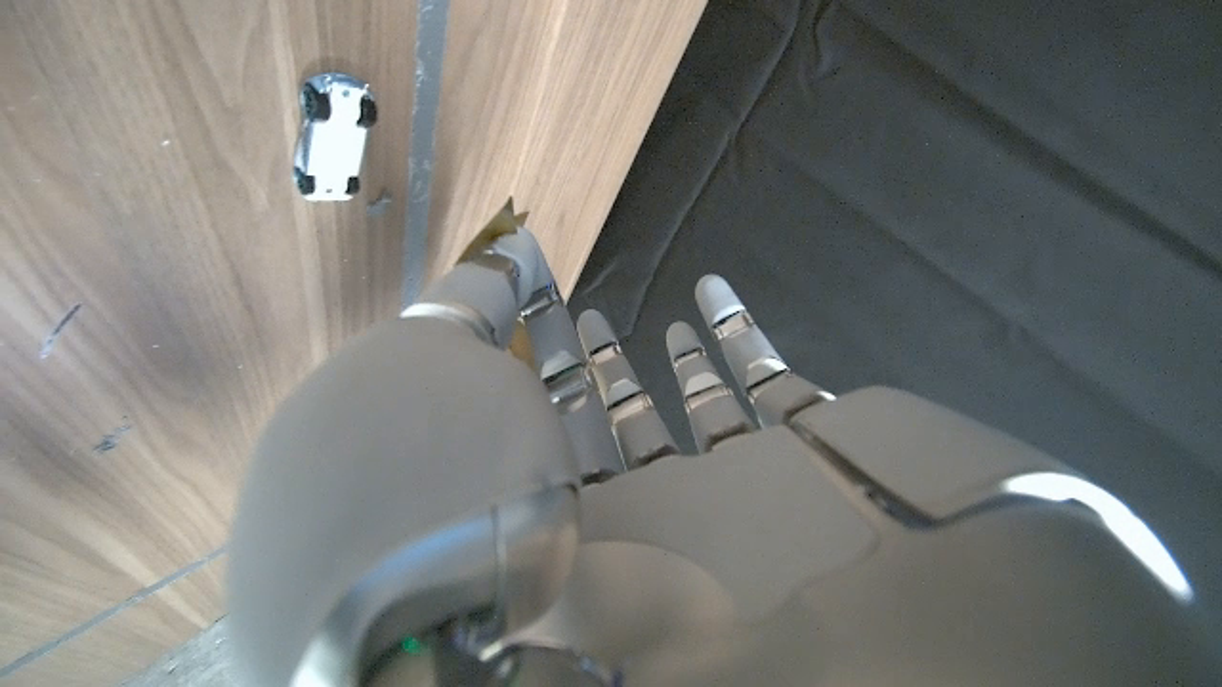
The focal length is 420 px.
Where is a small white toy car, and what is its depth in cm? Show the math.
Location: (337, 96)
Edge pixels: (329, 199), (340, 74)
Span in the image = √((340 − 329)² + (199 − 74)²) = 125 px
Actual span ≈ 6.8 cm
Depth = focal length × actual span ÷ span in the image = 420 × 6.8 ÷ 125 = 22.8 cm
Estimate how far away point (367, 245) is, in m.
0.321
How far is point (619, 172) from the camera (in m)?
0.484
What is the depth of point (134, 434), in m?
0.300
